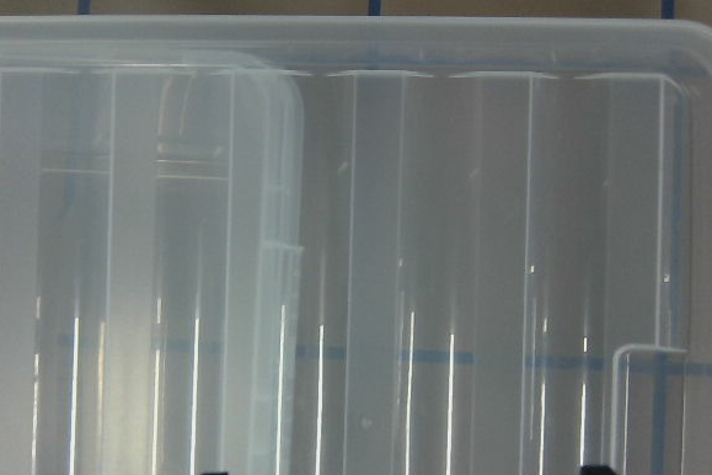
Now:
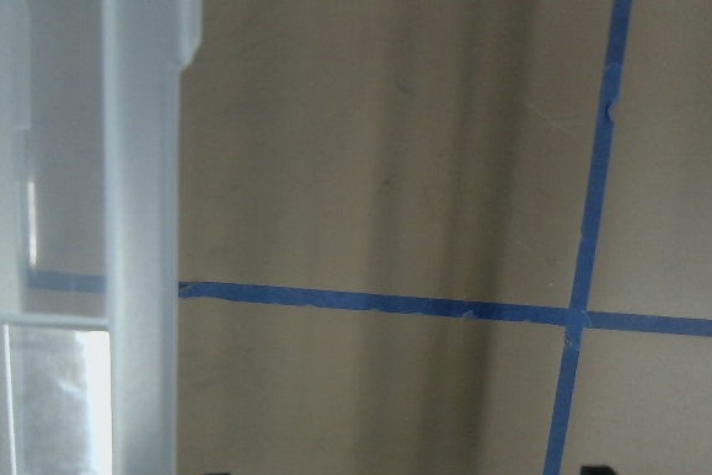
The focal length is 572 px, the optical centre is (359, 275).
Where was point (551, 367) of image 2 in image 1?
[645, 403]
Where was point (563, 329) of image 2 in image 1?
[651, 374]
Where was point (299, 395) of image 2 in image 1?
[463, 429]
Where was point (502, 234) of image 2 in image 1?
[599, 308]
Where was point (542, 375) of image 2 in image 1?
[639, 410]
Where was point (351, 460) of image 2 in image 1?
out of view
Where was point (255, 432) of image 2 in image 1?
[432, 457]
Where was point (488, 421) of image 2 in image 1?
[602, 446]
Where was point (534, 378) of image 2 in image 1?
[633, 412]
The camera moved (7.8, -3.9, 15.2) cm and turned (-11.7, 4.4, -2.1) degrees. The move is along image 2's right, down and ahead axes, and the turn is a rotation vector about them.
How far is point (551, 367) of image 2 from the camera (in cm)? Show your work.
In image 1: (645, 403)
Lens distortion: small
Corrected for the turn = (645, 403) rotated by (11.7, -4.4, 2.1) degrees = (583, 291)
Parallax in y = 291 - 367 = -76 px
Pixels from centre = 291 - 275 = 16 px
Depth = (focal length * move down - pixels from centre * move ahead) / parallax = (572 * (-3.9) - 16 * 15.2) / (-76) = (-2230.8 - 243.2) / (-76) = -2474 / (-76) = 32.6 cm
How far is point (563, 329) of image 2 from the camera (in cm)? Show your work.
In image 1: (651, 374)
Lens distortion: small
Corrected for the turn = (651, 374) rotated by (11.7, -4.4, 2.1) degrees = (592, 264)
Parallax in y = 264 - 329 = -65 px
Pixels from centre = 264 - 275 = -11 px
Depth = (focal length * move down - pixels from centre * move ahead) / parallax = (572 * (-3.9) - (-11) * 15.2) / (-65) = (-2230.8 - (-167.2)) / (-65) = -2063.6 / (-65) = 31.7 cm
